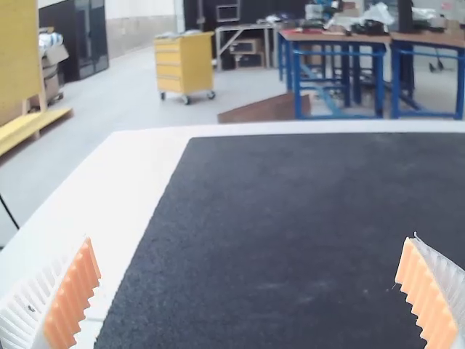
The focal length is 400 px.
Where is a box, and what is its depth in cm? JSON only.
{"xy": [243, 46], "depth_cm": 763.6}
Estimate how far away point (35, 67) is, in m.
4.736
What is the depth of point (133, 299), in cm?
42.2
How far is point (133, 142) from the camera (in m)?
1.001
